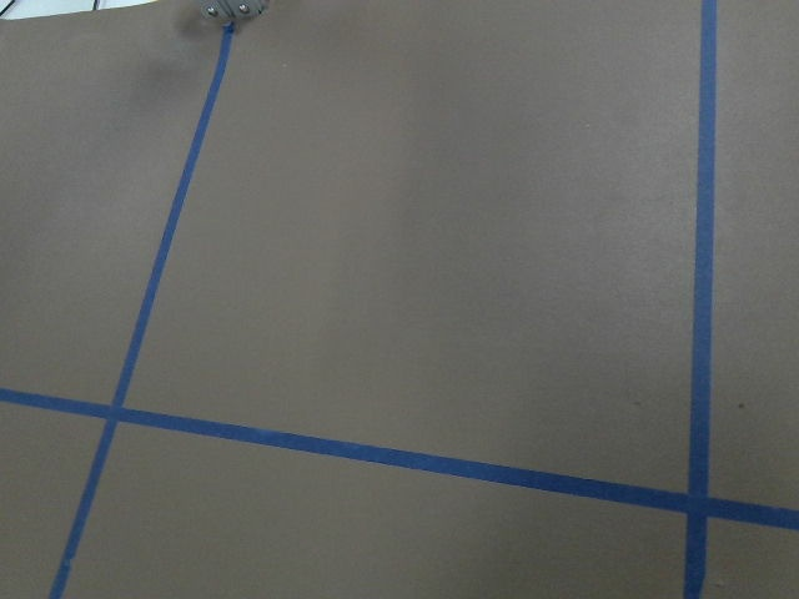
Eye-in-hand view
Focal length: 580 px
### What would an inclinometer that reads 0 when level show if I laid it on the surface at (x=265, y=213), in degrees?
0

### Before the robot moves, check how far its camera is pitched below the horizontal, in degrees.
66

